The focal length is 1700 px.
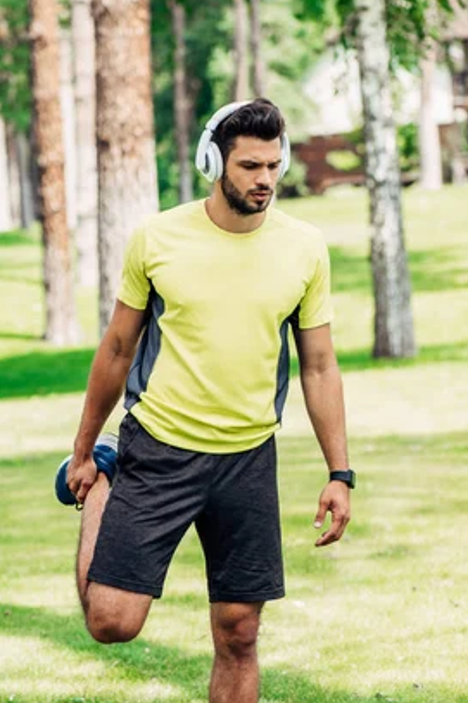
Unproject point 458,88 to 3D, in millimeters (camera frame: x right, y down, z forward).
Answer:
(9427, -11022, 71913)

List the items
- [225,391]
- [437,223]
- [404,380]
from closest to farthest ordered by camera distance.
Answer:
[225,391] → [404,380] → [437,223]

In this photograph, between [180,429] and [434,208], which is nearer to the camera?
[180,429]

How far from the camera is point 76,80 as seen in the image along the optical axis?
34918 millimetres

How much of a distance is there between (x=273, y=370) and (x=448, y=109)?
70565 millimetres

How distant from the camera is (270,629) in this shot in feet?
28.4

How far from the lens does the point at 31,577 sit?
10.1 metres

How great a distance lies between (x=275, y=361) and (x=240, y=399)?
167mm

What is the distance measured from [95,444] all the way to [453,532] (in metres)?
5.88

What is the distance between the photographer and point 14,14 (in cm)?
4686

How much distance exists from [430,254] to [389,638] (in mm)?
30895

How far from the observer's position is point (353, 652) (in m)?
8.05

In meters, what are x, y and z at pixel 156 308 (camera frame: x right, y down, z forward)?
(-0.24, -0.13, 5.29)

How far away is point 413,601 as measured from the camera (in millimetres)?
9101

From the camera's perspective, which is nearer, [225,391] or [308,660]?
[225,391]

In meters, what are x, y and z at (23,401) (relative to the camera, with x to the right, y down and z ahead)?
(-2.76, 0.66, 22.23)

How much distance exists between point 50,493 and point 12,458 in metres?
2.63

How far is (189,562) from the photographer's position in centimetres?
1071

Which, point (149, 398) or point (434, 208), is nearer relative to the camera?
point (149, 398)

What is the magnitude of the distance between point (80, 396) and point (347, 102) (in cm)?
4876

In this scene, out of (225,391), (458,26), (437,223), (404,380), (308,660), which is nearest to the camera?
(225,391)

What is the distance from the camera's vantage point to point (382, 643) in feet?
26.9

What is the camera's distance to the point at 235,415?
5248 mm
